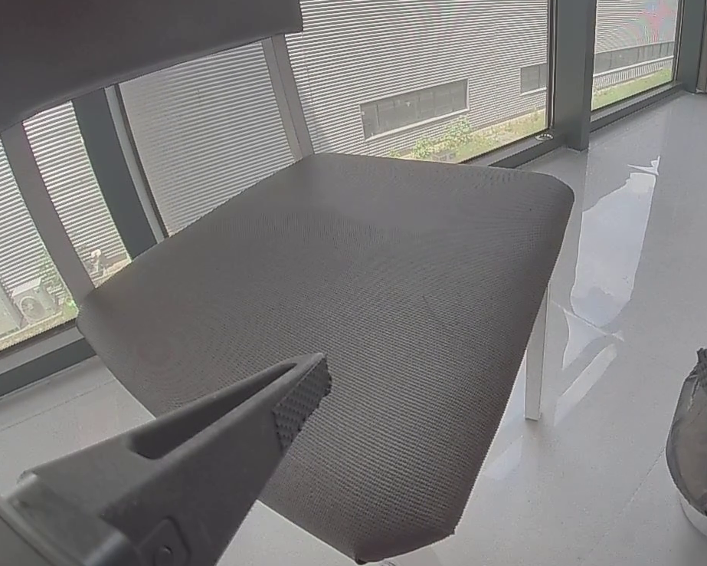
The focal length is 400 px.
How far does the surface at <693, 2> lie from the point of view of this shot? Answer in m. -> Approximately 1.389 m.
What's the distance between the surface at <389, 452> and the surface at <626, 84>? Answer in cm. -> 220.5 cm
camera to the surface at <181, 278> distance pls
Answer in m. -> It's about 0.349 m away.
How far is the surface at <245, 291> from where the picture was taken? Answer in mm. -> About 321 mm from the camera.
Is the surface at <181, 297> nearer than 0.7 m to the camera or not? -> Yep.
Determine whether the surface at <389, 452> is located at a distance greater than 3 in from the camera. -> Yep.
